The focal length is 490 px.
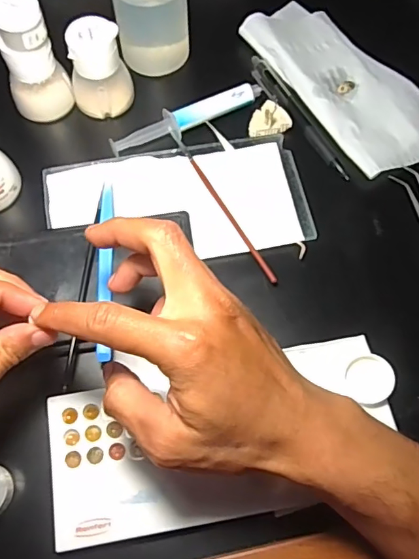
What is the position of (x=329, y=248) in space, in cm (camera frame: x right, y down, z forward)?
(9.2, -2.2, 37.2)

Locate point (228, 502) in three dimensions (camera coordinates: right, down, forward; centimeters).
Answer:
(1.2, 13.6, 28.7)

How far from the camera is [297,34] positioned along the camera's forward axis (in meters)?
0.46

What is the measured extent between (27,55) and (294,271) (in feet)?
0.84

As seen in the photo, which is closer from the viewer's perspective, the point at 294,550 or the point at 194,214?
the point at 294,550

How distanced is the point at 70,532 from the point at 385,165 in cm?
35.0

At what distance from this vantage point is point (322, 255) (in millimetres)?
369

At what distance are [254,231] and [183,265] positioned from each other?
142 mm

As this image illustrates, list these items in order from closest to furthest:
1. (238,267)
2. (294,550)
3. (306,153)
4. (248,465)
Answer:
(248,465) < (294,550) < (238,267) < (306,153)

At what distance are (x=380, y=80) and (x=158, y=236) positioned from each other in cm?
30.5

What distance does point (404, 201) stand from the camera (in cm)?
39.4

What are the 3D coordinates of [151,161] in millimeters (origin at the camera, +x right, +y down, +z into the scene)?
(-47, -94, 400)

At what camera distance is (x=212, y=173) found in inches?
15.53

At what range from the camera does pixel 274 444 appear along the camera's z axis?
0.24 metres

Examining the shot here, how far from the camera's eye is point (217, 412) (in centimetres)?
22.3

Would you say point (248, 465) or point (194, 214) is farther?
point (194, 214)

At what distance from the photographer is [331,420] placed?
246mm

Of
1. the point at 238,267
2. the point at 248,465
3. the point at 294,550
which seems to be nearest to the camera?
the point at 248,465

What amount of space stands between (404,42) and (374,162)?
6.06 inches

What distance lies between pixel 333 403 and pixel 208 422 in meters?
0.07

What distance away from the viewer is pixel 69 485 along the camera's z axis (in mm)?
292

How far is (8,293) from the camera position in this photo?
0.25 meters
